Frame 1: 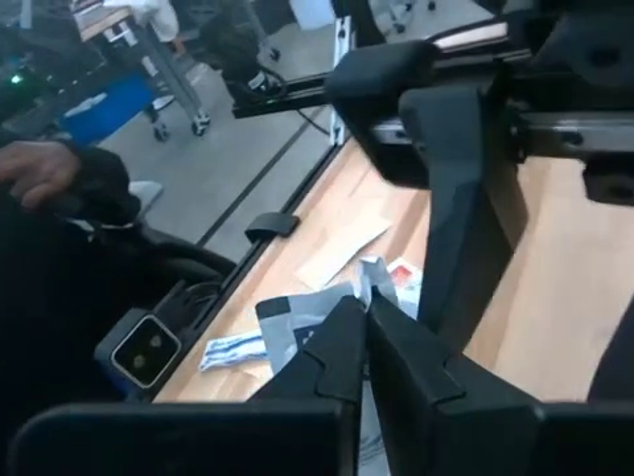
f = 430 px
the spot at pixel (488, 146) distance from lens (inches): 4.8
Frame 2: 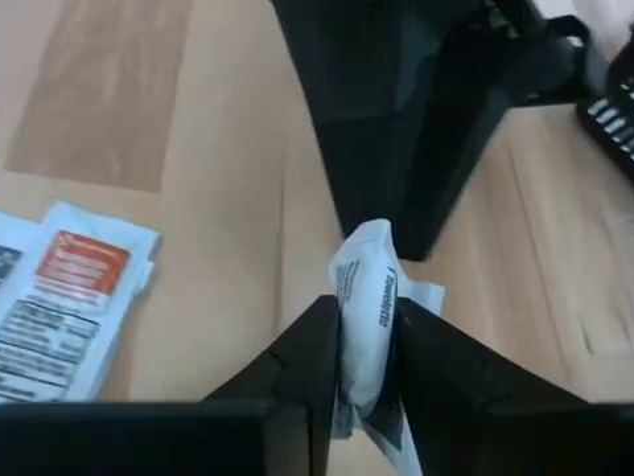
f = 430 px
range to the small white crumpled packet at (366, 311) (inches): 3.7
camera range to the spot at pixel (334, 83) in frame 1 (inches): 6.4
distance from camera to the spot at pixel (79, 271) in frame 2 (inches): 4.9
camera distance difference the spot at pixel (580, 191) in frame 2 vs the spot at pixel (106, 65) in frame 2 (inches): 2.5
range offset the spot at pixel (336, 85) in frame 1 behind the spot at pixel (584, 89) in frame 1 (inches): 1.7
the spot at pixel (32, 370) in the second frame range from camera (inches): 4.4
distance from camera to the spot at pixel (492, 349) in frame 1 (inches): 9.6
